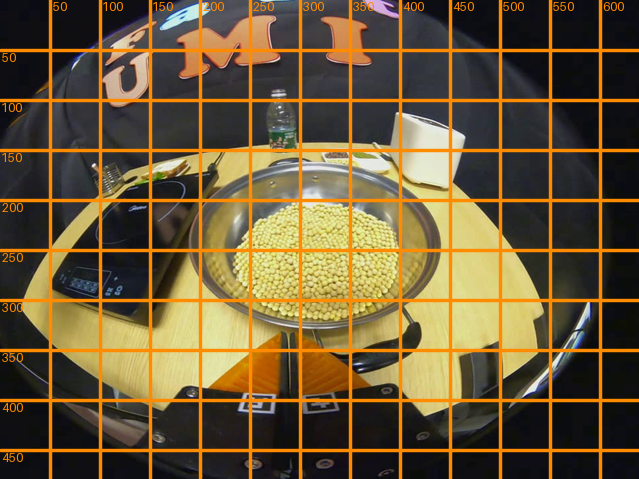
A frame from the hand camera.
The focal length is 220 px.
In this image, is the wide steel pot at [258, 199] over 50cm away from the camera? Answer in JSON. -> {"estimate": false}
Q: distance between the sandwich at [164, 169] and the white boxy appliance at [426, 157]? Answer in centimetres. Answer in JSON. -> {"estimate_cm": 65.2}
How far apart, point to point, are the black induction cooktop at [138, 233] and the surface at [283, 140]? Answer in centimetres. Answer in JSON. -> {"estimate_cm": 34.9}
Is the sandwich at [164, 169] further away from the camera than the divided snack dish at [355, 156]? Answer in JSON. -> {"estimate": false}
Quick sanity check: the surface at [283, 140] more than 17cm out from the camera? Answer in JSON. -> {"estimate": true}
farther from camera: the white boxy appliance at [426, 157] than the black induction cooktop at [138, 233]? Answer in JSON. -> {"estimate": true}
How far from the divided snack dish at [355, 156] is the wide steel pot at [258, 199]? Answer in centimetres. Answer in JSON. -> {"estimate_cm": 39.8}
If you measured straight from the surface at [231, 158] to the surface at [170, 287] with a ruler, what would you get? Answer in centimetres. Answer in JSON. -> {"estimate_cm": 53.7}
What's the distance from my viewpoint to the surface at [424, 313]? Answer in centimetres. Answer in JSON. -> {"estimate_cm": 21.9}
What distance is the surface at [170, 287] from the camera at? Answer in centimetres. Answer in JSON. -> {"estimate_cm": 21.5}
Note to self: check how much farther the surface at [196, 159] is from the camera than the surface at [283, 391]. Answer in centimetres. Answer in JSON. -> {"estimate_cm": 53.7}
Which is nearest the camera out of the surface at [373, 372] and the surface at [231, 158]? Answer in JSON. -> {"estimate": "surface at [373, 372]"}
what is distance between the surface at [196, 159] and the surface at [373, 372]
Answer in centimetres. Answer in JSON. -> {"estimate_cm": 80.8}
